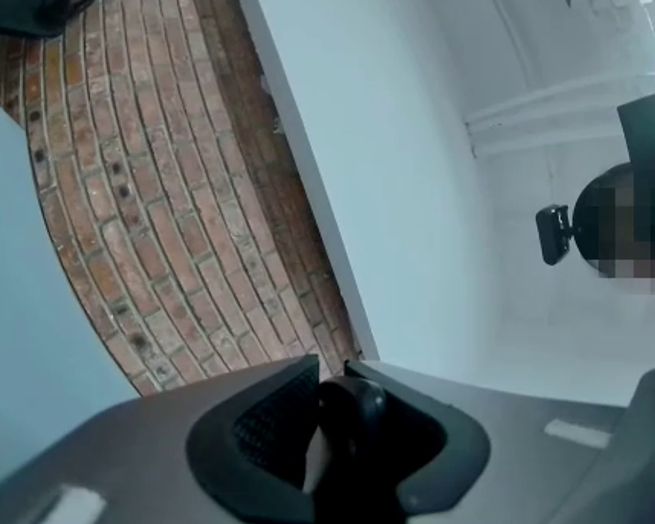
The point at (303, 338) farther than the point at (197, 353) by? -> about 0.208 meters
The point at (252, 113) farther than the point at (197, 428) by? -> about 0.552 meters
The point at (336, 245) farther than the point at (226, 254) by? -> about 0.099 meters
So how far away from us is the point at (498, 202) in this picture? -> about 1.605 meters
What is the direct line distance between the point at (197, 353) and the point at (197, 428)? -> about 0.633 meters
